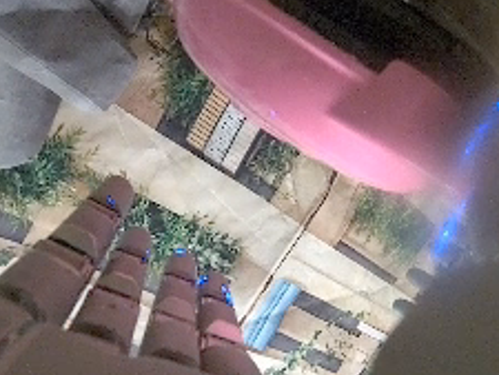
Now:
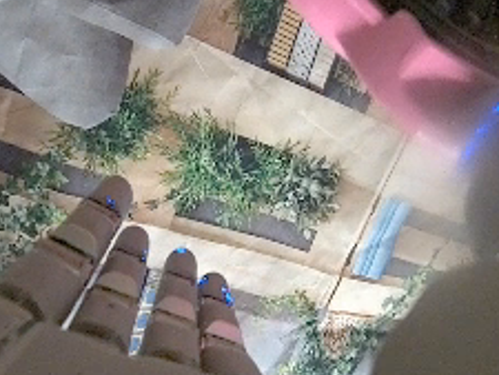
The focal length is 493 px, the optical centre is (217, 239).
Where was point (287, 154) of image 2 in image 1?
[193, 224]
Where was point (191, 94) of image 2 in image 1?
[110, 156]
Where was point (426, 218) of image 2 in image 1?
[313, 301]
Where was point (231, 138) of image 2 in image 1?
[143, 202]
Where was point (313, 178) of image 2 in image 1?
[215, 250]
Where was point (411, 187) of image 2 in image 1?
[302, 272]
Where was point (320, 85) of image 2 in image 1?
[232, 170]
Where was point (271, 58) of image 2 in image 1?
[190, 139]
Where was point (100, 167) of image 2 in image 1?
[8, 207]
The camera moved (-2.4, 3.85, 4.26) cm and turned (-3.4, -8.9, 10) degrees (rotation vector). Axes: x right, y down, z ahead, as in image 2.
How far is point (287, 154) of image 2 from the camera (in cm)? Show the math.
Match in image 1: (193, 224)
Lens distortion: small, but non-square pixels can throw off triangulation
Depth by eye ≈ 62.9 cm
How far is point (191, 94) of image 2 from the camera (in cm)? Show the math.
Match in image 1: (110, 156)
Lens distortion: small, but non-square pixels can throw off triangulation
Depth by eye ≈ 54.5 cm
